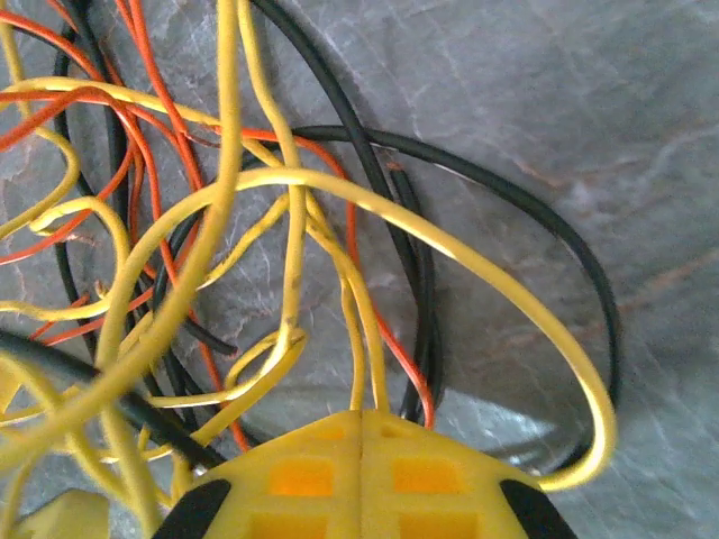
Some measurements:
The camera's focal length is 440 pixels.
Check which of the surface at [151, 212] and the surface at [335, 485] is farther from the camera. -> the surface at [151, 212]
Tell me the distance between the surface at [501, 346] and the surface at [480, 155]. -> 0.039 metres
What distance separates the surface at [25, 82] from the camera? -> 0.114 metres
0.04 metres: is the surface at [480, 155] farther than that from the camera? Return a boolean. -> true
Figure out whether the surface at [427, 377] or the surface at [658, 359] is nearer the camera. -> the surface at [658, 359]
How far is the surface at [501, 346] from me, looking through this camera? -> 0.092 metres
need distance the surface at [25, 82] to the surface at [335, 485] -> 0.127 metres
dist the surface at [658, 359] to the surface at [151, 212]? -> 0.126 metres
